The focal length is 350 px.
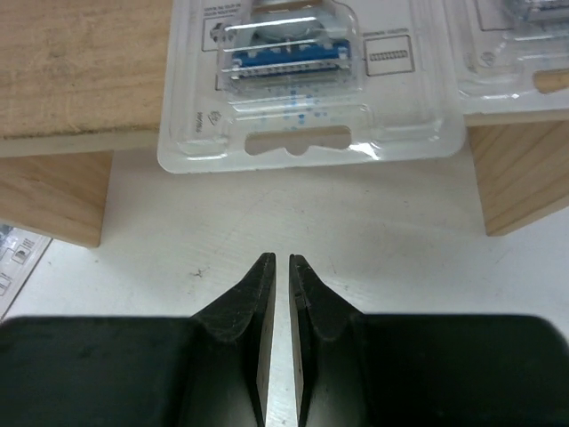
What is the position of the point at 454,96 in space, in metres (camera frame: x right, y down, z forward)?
(0.058, -0.039, 0.116)

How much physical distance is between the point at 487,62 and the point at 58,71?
16.4 centimetres

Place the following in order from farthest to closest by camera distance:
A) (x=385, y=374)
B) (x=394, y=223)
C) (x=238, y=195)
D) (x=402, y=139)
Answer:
(x=238, y=195) → (x=394, y=223) → (x=402, y=139) → (x=385, y=374)

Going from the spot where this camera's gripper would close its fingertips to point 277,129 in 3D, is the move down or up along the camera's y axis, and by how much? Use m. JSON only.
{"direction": "up", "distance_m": 0.047}

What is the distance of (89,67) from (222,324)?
125mm

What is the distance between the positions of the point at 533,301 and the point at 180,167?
0.313 meters

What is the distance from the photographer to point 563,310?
0.286 m

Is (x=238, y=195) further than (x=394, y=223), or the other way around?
(x=238, y=195)

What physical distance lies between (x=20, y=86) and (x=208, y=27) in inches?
3.22

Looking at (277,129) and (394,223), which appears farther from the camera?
(394,223)

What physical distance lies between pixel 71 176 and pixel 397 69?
0.981 ft

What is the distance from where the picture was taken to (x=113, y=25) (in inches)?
5.75

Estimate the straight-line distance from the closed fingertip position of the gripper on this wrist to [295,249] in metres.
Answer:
0.180

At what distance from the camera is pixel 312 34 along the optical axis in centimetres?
12.0

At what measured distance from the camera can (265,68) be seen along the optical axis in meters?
0.123

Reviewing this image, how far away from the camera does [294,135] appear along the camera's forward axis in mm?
119

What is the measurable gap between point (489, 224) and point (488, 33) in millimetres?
228

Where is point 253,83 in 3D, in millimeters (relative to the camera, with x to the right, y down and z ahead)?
(-10, -47, 126)

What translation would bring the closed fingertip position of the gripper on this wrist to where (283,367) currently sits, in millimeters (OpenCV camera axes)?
(3, 115, 150)

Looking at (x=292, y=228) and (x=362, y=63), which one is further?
(x=292, y=228)

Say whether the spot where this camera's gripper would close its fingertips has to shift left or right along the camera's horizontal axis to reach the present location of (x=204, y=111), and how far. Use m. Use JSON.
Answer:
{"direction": "left", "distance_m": 0.026}

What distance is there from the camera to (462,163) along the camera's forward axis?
0.333 m

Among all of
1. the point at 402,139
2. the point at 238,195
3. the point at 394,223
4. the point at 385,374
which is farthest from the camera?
the point at 238,195

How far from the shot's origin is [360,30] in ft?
0.421

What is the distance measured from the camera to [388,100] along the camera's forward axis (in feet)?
0.388

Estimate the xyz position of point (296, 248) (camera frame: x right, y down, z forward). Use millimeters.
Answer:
(13, 34, 328)

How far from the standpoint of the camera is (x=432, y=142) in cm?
11.3
